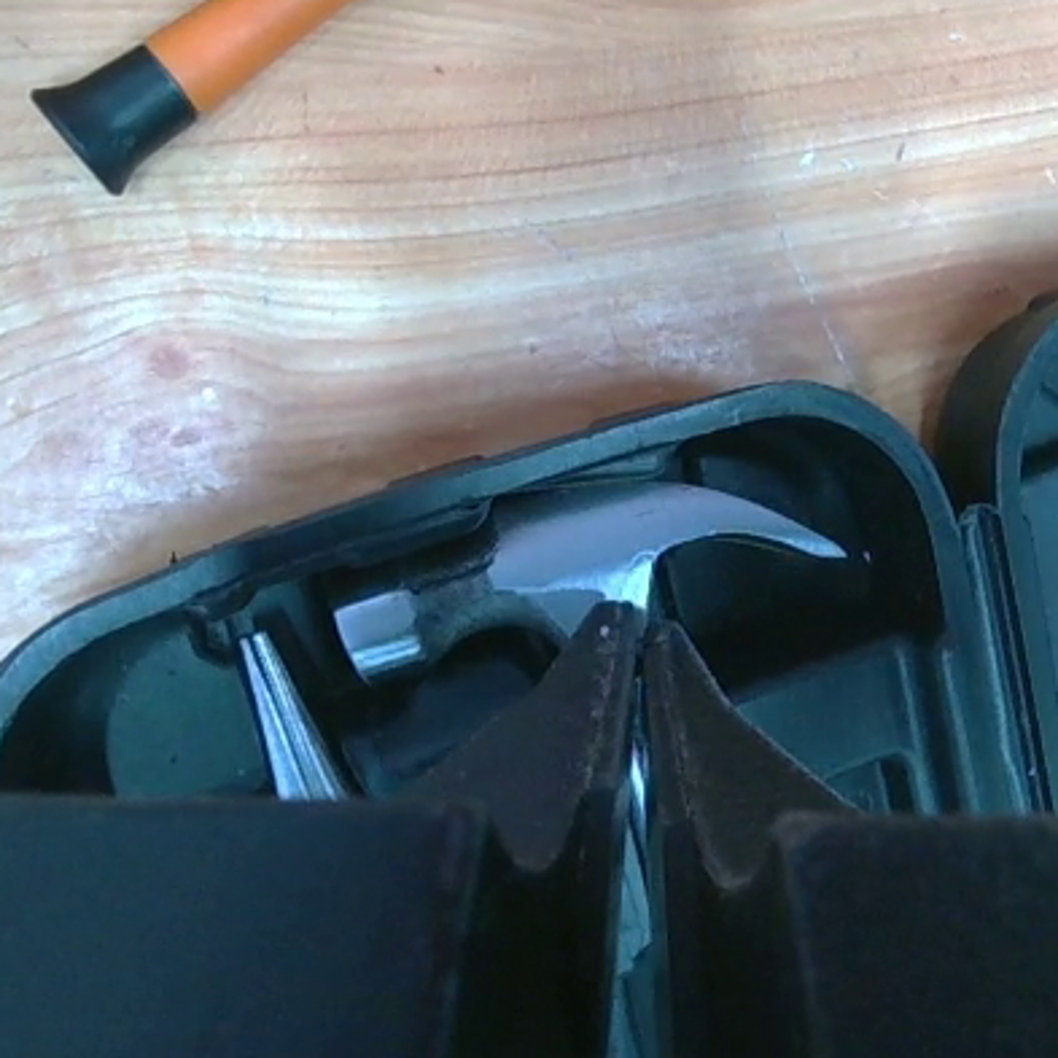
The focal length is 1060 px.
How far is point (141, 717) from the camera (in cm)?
15.1
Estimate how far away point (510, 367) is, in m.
0.17
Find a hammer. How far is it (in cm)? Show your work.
Location: (572, 550)
Edge pixels: (335, 617), (779, 514)
Apparent size = sqrt((779 - 335)^2 + (617 - 514)^2) = 456 px
Physical size: about 6.4 cm
Distance from the camera = focal length * physical size / apparent size = 1060 * 6.4 / 456 = 14.9 cm
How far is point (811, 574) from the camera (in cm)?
17.5
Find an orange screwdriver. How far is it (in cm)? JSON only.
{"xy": [141, 100], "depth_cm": 13.9}
